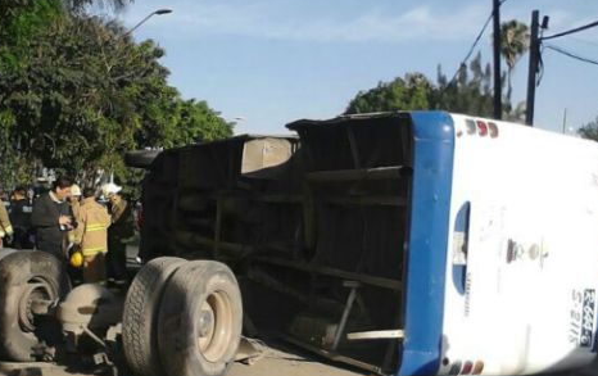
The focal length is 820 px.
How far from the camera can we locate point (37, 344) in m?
7.23

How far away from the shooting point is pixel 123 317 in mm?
6327

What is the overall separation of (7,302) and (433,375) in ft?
12.1

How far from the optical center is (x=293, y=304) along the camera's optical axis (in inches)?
351

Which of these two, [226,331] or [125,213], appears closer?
[226,331]

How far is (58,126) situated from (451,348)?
46.6 feet

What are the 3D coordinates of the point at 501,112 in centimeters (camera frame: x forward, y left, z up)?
(2238, -532, 199)

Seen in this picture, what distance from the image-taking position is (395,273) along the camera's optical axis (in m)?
7.27

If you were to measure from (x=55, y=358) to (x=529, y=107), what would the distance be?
15.6 meters

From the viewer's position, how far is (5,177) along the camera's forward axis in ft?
56.6

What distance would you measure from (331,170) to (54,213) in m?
4.35

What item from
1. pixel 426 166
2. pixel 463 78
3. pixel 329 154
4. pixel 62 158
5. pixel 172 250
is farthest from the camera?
pixel 463 78

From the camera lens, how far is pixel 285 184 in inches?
351

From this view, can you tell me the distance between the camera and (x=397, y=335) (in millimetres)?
6600

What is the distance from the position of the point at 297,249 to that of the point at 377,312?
122 centimetres

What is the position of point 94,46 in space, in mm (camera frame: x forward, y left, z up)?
(24119, 6055, 4188)

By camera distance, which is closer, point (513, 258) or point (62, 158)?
point (513, 258)

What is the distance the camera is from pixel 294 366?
298 inches

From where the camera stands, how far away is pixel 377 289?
7394 millimetres

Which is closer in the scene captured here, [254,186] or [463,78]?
[254,186]

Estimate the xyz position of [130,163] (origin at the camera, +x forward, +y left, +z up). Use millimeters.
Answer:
(12051, 2495, 363)

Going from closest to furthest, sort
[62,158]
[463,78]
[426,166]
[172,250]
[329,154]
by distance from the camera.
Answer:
[426,166] < [329,154] < [172,250] < [62,158] < [463,78]

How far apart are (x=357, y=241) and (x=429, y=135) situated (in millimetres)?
1676
